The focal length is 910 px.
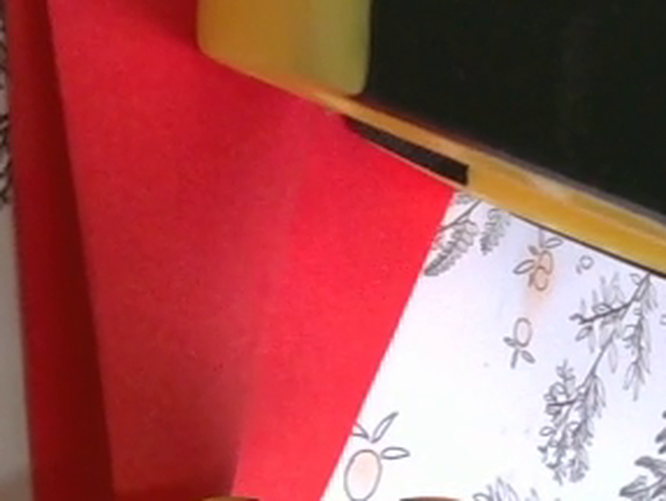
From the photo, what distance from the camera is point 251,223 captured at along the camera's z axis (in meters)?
0.120

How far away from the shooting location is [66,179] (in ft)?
0.340

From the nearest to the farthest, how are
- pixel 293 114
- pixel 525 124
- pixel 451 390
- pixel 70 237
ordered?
1. pixel 525 124
2. pixel 70 237
3. pixel 293 114
4. pixel 451 390

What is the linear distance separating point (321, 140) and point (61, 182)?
4.3cm

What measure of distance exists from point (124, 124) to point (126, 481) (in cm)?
4.2

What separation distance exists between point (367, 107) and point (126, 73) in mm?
45

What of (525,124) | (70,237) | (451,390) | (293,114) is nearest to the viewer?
(525,124)

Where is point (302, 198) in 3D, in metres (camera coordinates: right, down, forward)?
(-0.004, -0.008, 0.131)

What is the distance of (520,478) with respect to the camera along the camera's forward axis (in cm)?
17.6

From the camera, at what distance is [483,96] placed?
67mm

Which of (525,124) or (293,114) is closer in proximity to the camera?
(525,124)

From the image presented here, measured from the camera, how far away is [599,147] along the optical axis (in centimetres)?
6.3

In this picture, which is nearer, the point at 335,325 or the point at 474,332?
the point at 335,325

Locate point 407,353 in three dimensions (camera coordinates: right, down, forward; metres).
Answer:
(0.012, 0.017, 0.151)

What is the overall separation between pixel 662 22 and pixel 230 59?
0.046 meters

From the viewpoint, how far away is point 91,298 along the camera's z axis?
0.345 feet

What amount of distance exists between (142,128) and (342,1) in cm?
4.4

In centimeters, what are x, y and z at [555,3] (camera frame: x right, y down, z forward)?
(1.6, -1.8, 6.5)

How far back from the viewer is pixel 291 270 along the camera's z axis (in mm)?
129

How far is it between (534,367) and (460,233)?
1.42 inches

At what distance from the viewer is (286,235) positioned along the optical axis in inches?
5.02

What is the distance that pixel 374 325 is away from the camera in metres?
0.143
